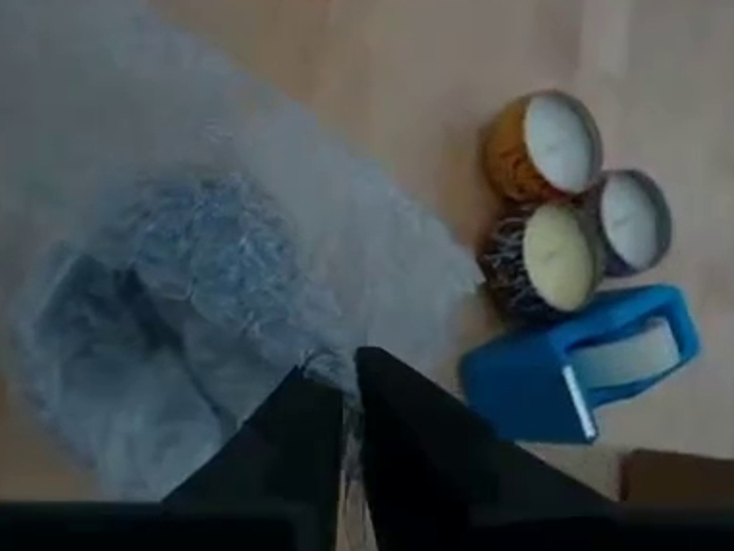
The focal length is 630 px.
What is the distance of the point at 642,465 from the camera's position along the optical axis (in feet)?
1.23

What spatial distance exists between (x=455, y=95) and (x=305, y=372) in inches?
12.07

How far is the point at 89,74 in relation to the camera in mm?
253

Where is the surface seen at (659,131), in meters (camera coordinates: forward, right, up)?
(0.459, 0.201, 0.100)

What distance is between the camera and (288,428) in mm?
72

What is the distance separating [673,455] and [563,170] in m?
0.17

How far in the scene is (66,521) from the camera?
32mm

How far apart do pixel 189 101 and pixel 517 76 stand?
21.5cm

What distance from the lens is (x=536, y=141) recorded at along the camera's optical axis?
0.34m

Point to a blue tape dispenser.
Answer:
(573, 363)

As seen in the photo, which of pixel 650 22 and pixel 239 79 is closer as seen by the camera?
pixel 239 79

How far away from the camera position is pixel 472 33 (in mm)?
383

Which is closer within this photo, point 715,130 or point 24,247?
point 24,247

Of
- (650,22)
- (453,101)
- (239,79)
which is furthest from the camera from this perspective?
(650,22)

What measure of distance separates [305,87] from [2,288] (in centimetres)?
17.3

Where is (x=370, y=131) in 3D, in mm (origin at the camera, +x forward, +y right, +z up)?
(332, 1, 76)

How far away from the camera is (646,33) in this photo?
0.47 metres

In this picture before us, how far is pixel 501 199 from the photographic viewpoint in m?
0.37
